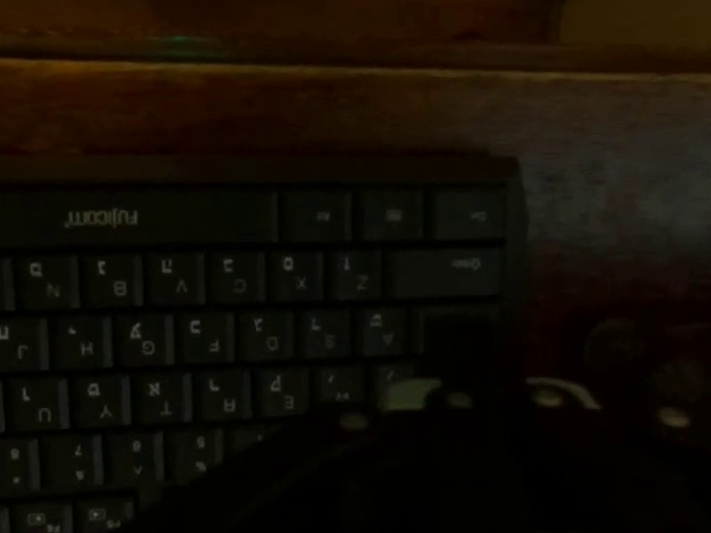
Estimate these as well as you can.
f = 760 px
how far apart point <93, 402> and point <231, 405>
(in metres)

0.044

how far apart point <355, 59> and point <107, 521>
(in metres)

0.173

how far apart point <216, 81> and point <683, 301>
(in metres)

0.195

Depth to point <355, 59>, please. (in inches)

10.1

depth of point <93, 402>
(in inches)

9.4

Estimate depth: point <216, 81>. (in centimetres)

24.9

